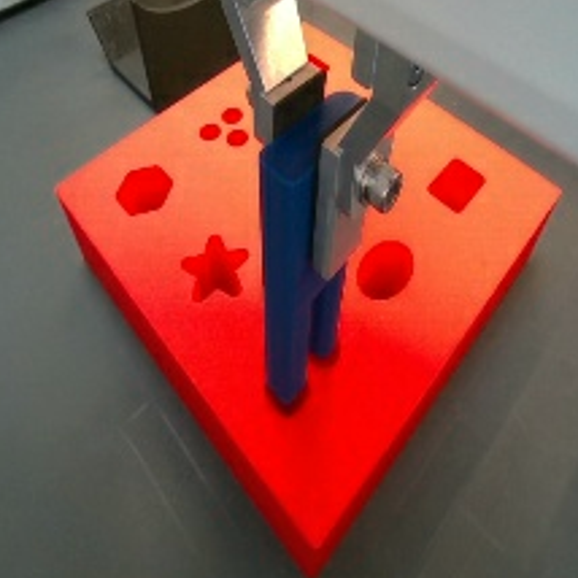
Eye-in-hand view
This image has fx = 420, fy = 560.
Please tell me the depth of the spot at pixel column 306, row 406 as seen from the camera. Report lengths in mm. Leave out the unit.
196
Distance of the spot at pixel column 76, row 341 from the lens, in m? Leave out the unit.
0.271
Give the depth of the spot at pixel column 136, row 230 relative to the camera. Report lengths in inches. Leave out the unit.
9.8
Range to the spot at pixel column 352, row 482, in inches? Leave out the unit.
7.1
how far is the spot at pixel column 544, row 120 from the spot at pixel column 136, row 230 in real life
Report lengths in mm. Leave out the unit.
227
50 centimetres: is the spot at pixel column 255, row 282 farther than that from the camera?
No.
